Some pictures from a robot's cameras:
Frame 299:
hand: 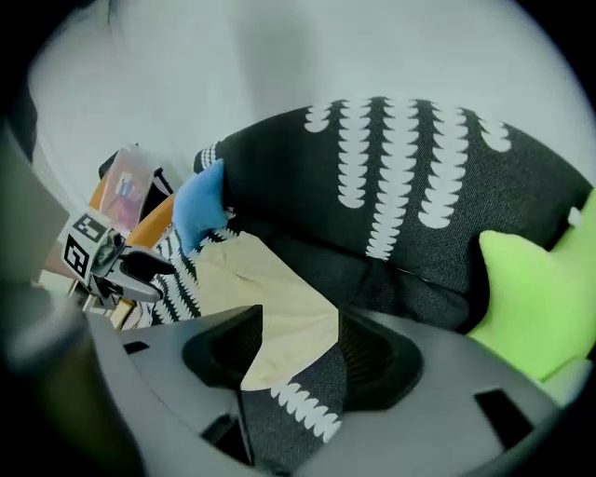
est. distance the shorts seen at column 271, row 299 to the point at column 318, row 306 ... 9.2 cm
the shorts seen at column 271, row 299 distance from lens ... 25.8 cm
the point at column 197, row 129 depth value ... 47.2 cm
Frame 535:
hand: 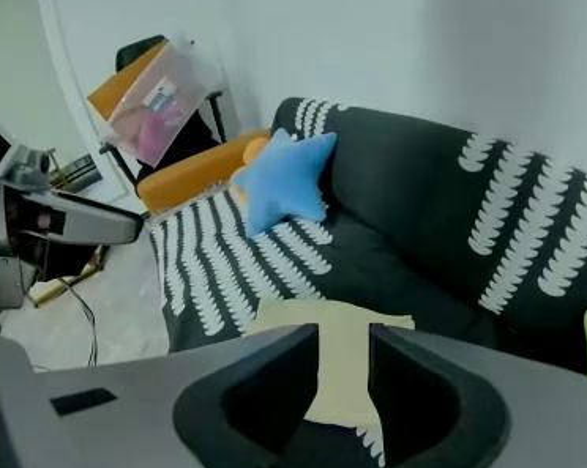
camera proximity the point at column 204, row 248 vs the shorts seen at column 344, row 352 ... the shorts seen at column 344, row 352
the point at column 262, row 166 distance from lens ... 64.2 cm
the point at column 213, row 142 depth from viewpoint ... 135.3 cm
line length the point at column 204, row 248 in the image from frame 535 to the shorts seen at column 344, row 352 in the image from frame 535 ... 47.4 cm
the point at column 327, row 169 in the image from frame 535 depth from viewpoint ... 66.5 cm
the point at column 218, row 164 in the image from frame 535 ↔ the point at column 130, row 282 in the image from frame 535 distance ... 89.2 cm
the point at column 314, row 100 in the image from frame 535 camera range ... 71.6 cm
